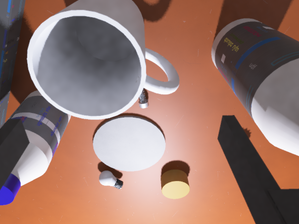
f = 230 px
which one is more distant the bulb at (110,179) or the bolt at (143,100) The bulb.
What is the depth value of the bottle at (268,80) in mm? 149 mm.
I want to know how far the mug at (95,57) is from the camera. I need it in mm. 251 mm.
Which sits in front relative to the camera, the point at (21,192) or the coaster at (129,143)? The coaster at (129,143).
